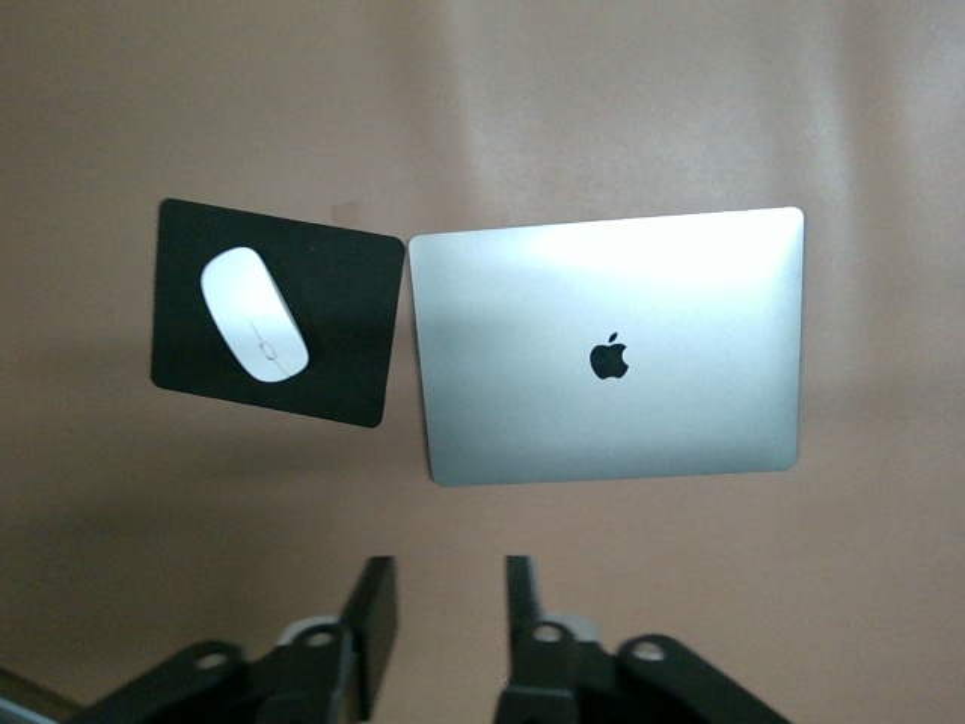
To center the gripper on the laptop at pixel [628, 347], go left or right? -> right
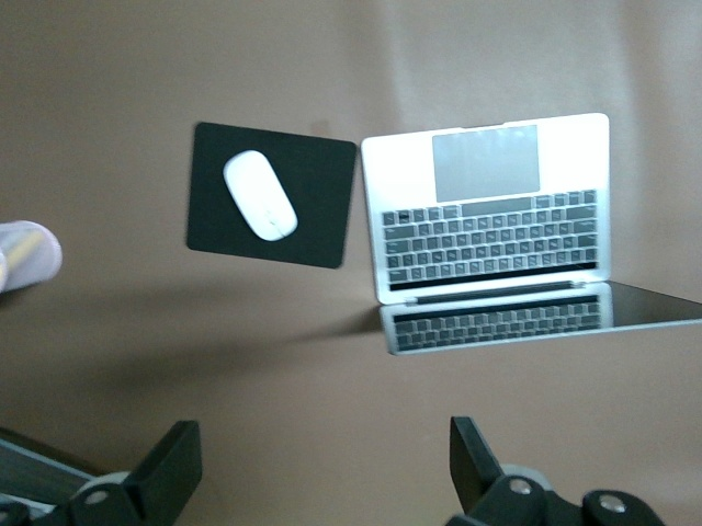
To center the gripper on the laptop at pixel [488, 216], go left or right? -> right
